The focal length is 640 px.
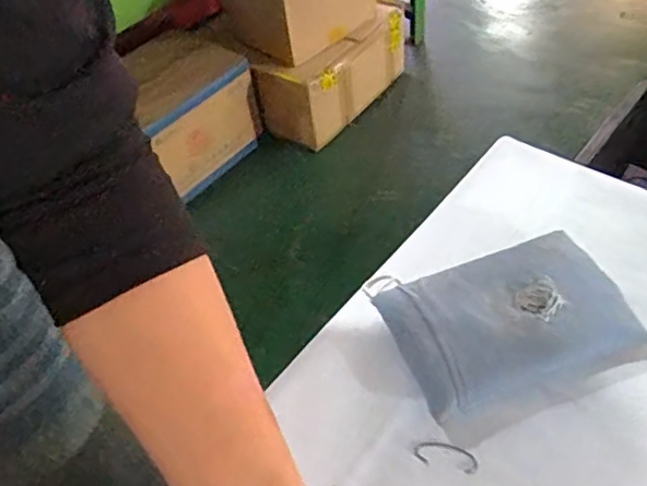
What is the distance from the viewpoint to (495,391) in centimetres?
42.1

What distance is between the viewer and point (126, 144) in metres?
0.29

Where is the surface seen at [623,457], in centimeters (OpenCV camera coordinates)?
(19.0, 13.6, 39.6)

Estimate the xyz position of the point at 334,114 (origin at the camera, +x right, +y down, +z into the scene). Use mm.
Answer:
(29, -318, 1568)

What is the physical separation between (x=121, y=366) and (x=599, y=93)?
1654 mm

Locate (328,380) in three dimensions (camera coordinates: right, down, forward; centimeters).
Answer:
(0.4, 9.7, 45.3)

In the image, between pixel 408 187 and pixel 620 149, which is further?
pixel 408 187

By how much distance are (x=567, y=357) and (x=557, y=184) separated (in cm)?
19.2

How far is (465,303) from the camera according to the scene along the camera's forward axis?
452mm

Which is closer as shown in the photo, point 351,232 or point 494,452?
point 494,452

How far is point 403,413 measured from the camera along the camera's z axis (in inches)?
17.09

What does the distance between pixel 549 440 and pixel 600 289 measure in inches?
4.49

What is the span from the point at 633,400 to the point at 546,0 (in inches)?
71.20

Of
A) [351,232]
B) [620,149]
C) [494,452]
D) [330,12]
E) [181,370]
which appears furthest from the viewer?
[351,232]

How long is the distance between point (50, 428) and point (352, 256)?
1.17 metres

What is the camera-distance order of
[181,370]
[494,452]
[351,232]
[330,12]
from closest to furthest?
[181,370] < [494,452] < [330,12] < [351,232]

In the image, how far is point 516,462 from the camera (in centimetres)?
40.3

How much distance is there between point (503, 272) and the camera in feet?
1.54

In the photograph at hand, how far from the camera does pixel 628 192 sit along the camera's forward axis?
54.9 centimetres

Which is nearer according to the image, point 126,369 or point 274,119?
point 126,369

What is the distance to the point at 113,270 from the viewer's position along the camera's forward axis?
0.998 feet

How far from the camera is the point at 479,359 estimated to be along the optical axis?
426 millimetres

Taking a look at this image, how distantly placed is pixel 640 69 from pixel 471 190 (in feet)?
4.67
